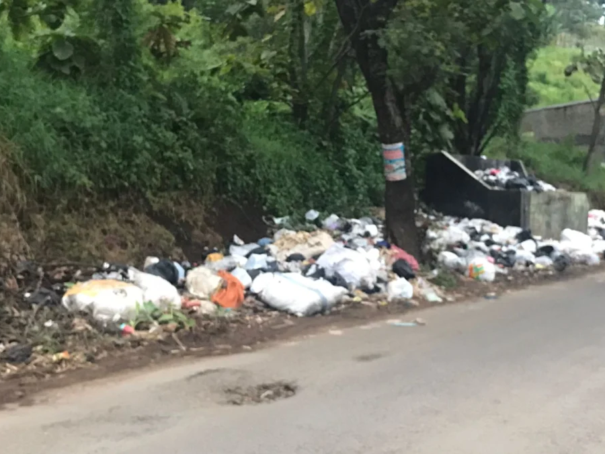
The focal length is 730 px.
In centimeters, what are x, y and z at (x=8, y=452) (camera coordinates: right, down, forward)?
(-164, 126, 416)

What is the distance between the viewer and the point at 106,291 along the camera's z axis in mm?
7014

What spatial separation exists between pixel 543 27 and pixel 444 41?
5982 mm

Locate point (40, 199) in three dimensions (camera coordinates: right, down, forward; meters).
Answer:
(-2.89, -0.31, 8.23)

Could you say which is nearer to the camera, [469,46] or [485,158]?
[469,46]

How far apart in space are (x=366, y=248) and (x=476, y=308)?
6.65 feet

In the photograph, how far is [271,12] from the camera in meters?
11.4

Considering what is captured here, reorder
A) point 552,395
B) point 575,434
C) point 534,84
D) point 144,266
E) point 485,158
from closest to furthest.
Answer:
point 575,434 < point 552,395 < point 144,266 < point 485,158 < point 534,84

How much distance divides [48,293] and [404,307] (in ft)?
13.1

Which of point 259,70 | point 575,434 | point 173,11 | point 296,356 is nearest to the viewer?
point 575,434

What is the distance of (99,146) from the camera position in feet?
29.1

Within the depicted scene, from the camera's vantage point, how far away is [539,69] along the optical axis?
42362 mm

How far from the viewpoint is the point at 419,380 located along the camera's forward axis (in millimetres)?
5526

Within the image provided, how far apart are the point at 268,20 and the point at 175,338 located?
8.65m

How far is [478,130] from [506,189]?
2.88 metres

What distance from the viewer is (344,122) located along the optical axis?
47.3 ft

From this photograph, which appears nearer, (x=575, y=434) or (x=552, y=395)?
(x=575, y=434)

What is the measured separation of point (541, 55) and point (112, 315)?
4310 cm

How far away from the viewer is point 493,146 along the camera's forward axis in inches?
798

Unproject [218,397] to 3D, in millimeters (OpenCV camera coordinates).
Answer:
(-591, 1204, 5196)

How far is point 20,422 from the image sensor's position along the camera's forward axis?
4654mm

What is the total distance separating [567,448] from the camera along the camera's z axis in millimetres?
4080

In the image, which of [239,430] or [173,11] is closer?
[239,430]
